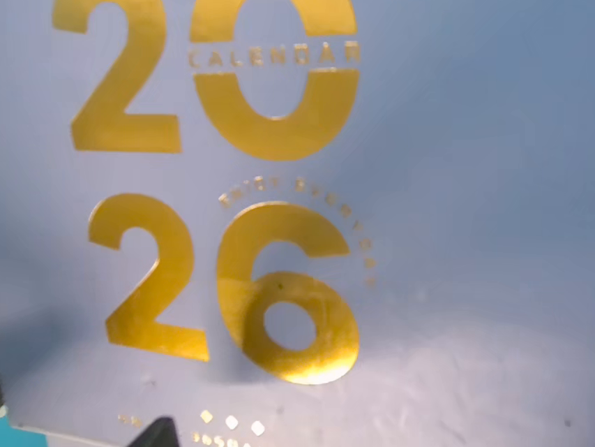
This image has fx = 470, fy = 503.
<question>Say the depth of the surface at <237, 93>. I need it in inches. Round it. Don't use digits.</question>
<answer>four inches</answer>
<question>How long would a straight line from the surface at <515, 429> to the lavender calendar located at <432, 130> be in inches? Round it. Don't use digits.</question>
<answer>two inches</answer>
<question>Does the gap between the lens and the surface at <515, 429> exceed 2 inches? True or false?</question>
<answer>true</answer>
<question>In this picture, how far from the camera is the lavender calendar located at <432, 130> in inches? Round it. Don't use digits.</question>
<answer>three inches</answer>
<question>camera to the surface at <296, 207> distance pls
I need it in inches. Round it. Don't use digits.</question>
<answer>four inches</answer>
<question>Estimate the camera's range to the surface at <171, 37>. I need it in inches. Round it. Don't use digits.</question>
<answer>four inches</answer>
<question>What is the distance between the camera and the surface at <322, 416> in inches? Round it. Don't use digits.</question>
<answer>four inches</answer>
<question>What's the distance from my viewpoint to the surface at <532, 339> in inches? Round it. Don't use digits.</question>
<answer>three inches</answer>
